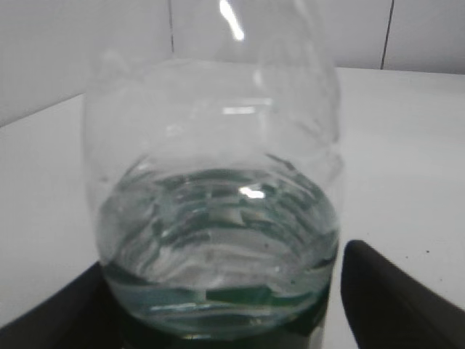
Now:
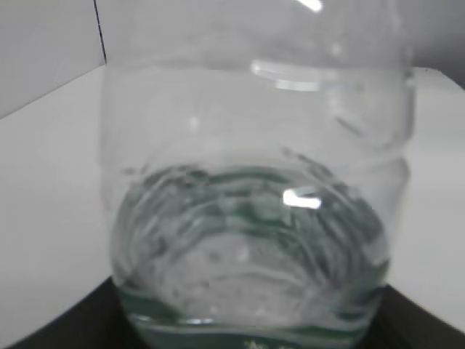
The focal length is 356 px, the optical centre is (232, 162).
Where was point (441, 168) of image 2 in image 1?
out of view
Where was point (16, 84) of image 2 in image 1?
[91, 64]
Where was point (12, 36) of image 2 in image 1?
[92, 19]
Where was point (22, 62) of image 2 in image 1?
[98, 44]
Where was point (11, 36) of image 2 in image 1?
[91, 19]
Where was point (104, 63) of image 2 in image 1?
[171, 55]
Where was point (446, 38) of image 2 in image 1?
out of view
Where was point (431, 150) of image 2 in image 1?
out of view
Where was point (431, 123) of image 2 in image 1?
out of view
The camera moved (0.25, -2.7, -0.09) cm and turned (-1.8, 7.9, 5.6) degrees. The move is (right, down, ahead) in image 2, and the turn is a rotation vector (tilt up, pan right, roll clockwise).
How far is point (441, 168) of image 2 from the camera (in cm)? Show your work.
Match in image 1: out of view, so can't triangulate
Depth by eye: about 32.0 cm
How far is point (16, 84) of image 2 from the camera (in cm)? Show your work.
Match in image 1: (91, 64)
Lens distortion: small
With the camera's turn undone = (91, 64) rotated by (1.8, -7.9, -5.6) degrees = (18, 62)
Disparity in y = 62 - 84 = -22 px
Pixels from centre = 62 - 162 = -100 px
Depth = (focal length * move down - pixels from centre * move ahead) / disparity = (356 * (-2.7) - (-100) * (-0.09)) / (-22) = (-961.2 - 9) / (-22) = -970.2 / (-22) = 44.1 cm
